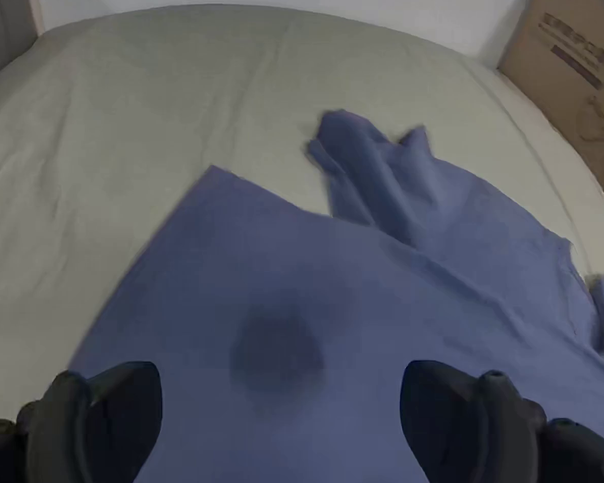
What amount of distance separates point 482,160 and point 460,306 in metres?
0.237

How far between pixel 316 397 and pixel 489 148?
0.401 metres

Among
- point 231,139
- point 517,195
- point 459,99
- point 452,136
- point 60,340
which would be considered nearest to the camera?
point 60,340

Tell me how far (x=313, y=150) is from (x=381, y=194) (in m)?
0.077

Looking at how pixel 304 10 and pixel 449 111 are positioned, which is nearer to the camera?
pixel 449 111

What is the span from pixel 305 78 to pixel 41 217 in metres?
0.339

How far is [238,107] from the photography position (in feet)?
0.913

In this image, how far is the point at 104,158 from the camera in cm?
20.8

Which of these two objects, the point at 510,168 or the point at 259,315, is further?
the point at 510,168

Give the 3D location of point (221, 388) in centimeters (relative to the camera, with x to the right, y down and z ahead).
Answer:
(-4.0, 7.6, 13.2)

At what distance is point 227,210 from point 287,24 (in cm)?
52.7

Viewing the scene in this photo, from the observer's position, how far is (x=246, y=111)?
27.5 centimetres

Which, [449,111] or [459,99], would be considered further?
[459,99]

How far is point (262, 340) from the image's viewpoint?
5.93 inches

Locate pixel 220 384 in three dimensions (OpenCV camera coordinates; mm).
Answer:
(-41, 74, 133)

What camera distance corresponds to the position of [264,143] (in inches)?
9.82

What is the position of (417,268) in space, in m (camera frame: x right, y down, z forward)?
(0.081, 0.019, 0.195)

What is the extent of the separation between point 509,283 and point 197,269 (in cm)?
25.6

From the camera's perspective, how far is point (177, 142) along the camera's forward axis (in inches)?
9.15

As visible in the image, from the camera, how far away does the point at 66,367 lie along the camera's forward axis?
0.390ft

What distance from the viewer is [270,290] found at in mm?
167

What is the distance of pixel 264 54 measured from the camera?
37.4cm

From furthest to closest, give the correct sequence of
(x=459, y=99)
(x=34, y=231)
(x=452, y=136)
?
(x=459, y=99) > (x=452, y=136) > (x=34, y=231)
